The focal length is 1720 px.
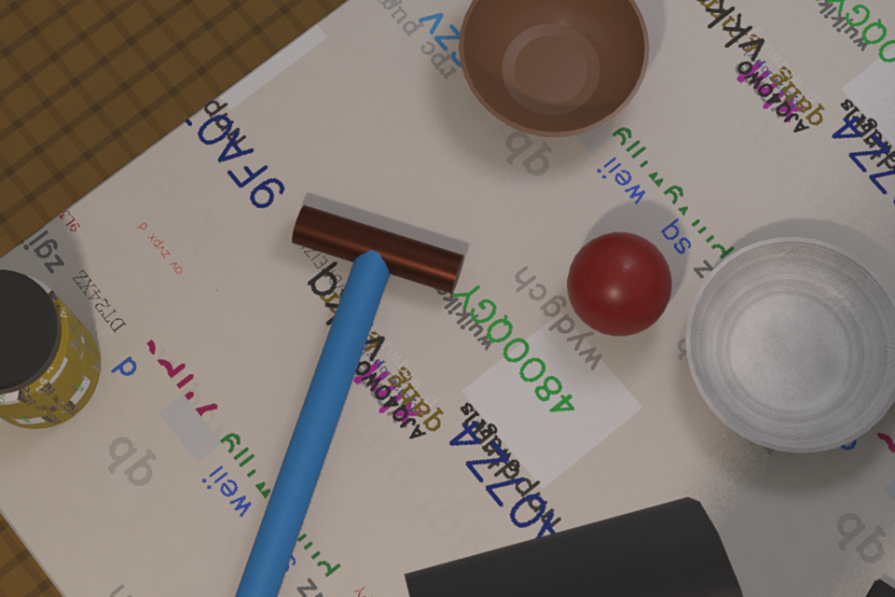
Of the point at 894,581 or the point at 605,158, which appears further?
the point at 605,158

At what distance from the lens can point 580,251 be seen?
1089 mm

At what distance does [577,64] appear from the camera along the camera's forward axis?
1.16m

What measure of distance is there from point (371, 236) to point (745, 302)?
0.25 metres

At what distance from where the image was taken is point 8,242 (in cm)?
188.4

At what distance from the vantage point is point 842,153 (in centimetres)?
115.1

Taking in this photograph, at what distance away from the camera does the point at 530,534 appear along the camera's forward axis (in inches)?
42.92

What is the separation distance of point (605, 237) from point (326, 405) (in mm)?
205

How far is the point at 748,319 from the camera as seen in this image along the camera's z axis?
112.0 centimetres

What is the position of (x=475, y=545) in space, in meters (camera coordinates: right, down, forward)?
(0.017, 0.156, 1.089)

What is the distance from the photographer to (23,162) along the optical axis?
75.04 inches

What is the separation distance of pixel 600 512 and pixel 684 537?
631 mm

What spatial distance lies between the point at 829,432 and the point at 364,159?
352 millimetres

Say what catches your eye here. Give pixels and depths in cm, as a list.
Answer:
- bowl [793,344]: 111.5 cm
- hammer [335,371]: 109.1 cm

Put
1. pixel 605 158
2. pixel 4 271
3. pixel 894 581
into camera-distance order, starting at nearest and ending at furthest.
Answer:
1. pixel 4 271
2. pixel 894 581
3. pixel 605 158

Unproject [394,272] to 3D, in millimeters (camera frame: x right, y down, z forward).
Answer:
(-34, -17, 1115)

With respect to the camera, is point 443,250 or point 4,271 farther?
point 443,250

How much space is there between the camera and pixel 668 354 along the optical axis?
1.12m
